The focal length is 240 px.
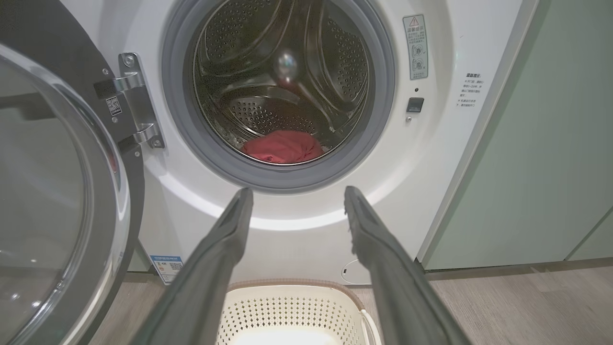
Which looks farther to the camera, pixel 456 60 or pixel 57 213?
pixel 456 60

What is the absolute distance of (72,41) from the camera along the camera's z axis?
228 mm

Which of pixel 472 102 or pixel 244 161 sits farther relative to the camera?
pixel 244 161

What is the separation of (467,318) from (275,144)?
0.63m

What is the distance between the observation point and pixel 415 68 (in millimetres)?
322

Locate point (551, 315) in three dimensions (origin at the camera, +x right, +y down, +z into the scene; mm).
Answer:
(628, 380, 548)

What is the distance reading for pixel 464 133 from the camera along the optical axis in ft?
1.18

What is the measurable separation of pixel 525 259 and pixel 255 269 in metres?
0.68

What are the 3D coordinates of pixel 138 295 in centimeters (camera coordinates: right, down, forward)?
(-43.7, 34.4, 60.6)

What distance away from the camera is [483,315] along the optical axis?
21.83 inches

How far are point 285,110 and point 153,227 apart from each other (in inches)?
17.72

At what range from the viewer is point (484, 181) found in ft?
1.38

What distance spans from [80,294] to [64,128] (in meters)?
0.16

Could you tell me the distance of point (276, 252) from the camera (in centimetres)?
50.9

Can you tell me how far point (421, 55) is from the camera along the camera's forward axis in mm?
313

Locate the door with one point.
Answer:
(48,191)

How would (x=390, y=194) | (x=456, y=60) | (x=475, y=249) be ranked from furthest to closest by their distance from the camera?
(x=475, y=249) > (x=390, y=194) > (x=456, y=60)

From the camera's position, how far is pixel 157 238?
1.589ft
